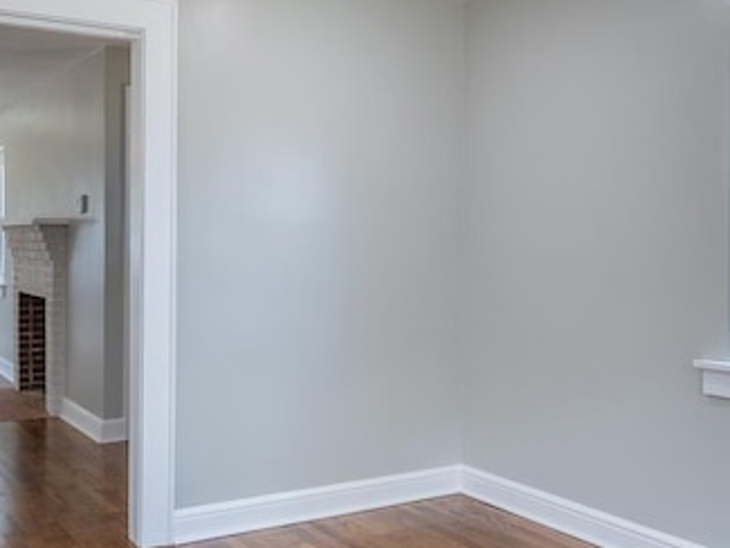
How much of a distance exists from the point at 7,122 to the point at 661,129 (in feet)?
20.1

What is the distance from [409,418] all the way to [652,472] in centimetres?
124

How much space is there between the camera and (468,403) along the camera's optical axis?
448cm

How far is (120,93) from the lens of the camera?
536 centimetres

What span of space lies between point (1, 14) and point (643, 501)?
10.3ft

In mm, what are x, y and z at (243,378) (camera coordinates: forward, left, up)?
(3880, 540, -462)

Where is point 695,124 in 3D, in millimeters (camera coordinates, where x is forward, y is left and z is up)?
(3334, -1241, 564)

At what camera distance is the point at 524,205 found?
4.10m

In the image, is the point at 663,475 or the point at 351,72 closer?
the point at 663,475

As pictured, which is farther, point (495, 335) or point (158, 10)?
point (495, 335)

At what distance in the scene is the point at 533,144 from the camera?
406 cm

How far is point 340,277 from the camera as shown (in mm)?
4121

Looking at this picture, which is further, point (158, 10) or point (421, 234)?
point (421, 234)

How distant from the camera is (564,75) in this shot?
153 inches

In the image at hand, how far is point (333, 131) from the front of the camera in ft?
13.3

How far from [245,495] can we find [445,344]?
1.26 meters

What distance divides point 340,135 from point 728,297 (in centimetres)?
183

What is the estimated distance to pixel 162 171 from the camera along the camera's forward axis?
3.60 m

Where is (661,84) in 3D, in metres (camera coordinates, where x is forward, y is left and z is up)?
(3.46, -1.16, 0.75)

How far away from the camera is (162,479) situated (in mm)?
3646

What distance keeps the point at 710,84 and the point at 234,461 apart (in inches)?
97.3
